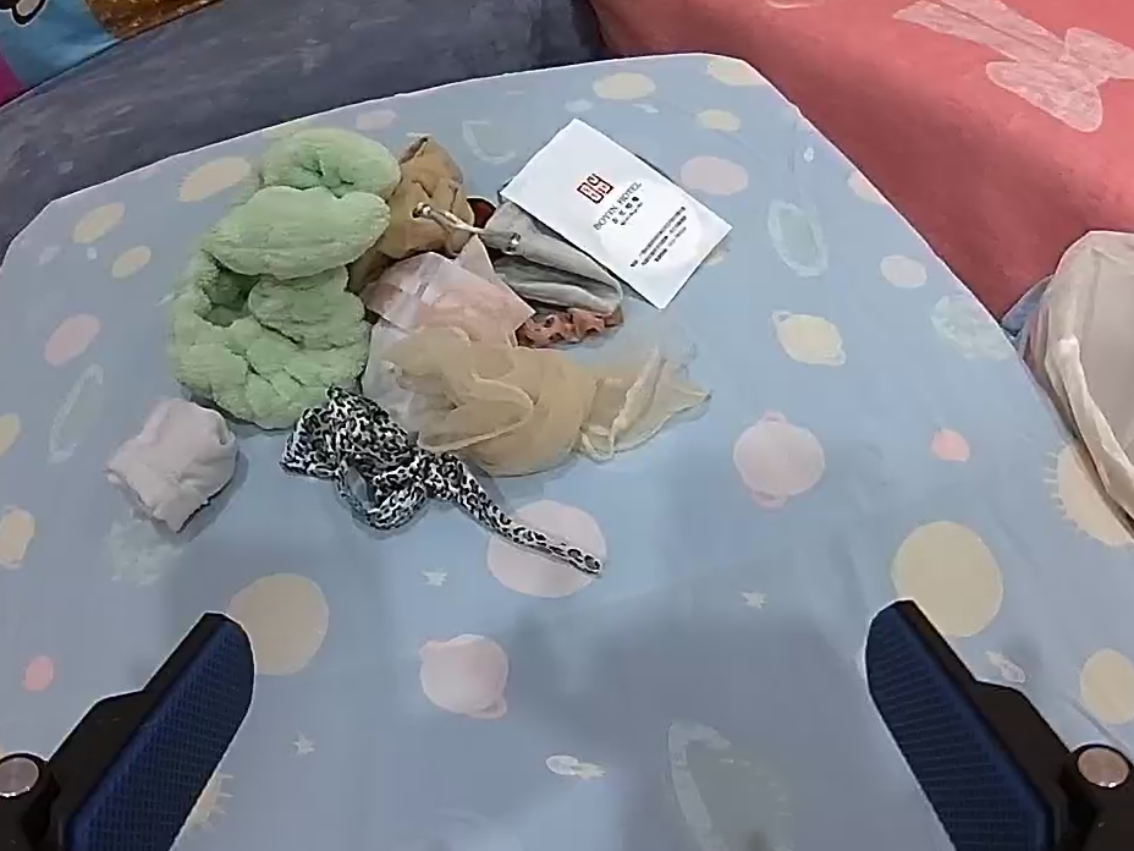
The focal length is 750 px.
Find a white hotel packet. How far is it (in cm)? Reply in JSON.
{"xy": [617, 210], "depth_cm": 40.7}
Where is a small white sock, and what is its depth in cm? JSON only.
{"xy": [174, 461], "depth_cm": 31.4}
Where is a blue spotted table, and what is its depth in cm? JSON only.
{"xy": [672, 822], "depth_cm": 23.2}
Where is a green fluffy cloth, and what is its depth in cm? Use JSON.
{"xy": [284, 284], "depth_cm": 33.9}
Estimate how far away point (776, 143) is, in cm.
50.5
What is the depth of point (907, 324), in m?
0.38
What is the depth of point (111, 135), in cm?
62.3
